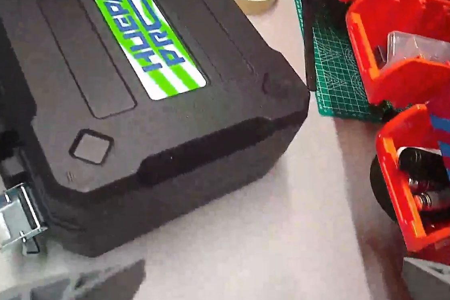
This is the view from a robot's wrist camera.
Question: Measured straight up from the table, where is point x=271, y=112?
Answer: Its height is 0.110 metres.

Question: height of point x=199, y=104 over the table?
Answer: Its height is 0.111 metres.

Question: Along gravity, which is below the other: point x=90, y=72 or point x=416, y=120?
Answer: It's point x=90, y=72.

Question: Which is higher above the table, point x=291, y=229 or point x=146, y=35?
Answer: It's point x=146, y=35.

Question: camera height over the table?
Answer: It's 0.325 metres up.

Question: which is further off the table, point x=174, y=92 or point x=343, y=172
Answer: It's point x=174, y=92.

